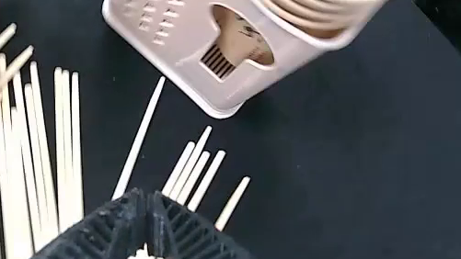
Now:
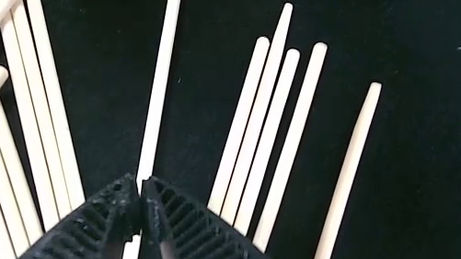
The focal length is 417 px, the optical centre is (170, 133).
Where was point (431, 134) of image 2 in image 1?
[270, 211]
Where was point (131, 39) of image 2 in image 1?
[122, 129]
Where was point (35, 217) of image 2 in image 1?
[53, 214]
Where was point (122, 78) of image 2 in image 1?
[113, 149]
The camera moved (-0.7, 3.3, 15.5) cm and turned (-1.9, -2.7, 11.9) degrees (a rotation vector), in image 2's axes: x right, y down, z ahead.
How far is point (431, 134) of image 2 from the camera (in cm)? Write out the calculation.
Match in image 1: (270, 211)
Lens distortion: small
With the camera's turn undone = (270, 211) rotated by (1.9, 2.7, -11.9) degrees = (303, 173)
Parallax in x = 303 − 431 = -128 px
Pixels from centre = 303 − 170 = 133 px
Depth = (focal length × move right − pixels from centre × move ahead) ÷ parallax = (417 × (-0.7) − 133 × 15.5) ÷ (-128) = (-291.9 − 2061.5) ÷ (-128) = -2353.4 ÷ (-128) = 18.4 cm
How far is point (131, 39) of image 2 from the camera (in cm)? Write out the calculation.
Match in image 1: (122, 129)
Lens distortion: small
With the camera's turn undone = (122, 129) rotated by (1.9, 2.7, -11.9) degrees = (140, 123)
Parallax in y = 123 − 39 = 84 px
Pixels from centre = 123 − 133 = -10 px
Depth = (focal length × move down − pixels from centre × move ahead) ÷ parallax = (417 × 3.3 − (-10) × 15.5) ÷ 84 = (1376.1 − (-155)) ÷ 84 = 1531.1 ÷ 84 = 18.2 cm
